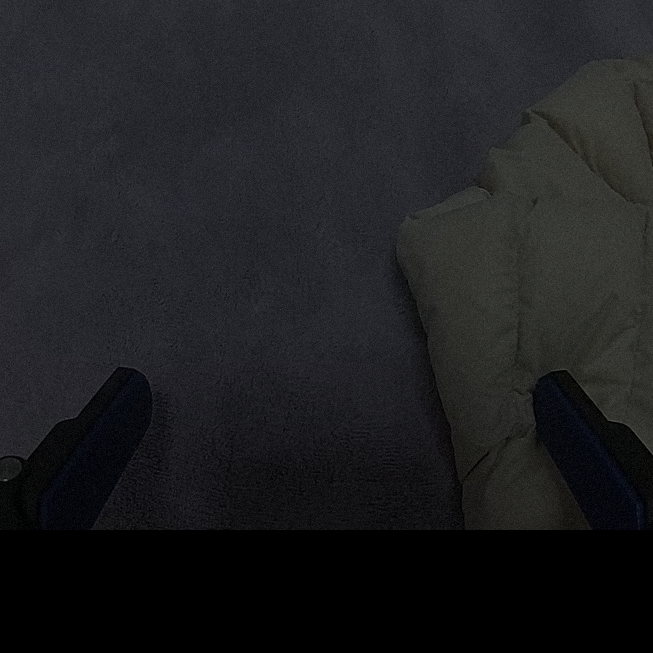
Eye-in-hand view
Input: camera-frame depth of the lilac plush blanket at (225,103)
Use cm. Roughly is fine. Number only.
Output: 17
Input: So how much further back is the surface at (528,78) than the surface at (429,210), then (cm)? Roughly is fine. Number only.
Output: 4
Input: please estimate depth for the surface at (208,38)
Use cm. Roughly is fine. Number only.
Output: 19
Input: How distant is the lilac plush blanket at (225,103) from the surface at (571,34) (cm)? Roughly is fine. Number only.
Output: 16
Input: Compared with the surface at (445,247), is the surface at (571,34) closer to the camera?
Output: Nope
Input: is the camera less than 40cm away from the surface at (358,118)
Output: Yep
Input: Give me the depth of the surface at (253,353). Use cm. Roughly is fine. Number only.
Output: 14
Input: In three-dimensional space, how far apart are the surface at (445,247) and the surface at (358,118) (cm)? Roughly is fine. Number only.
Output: 7
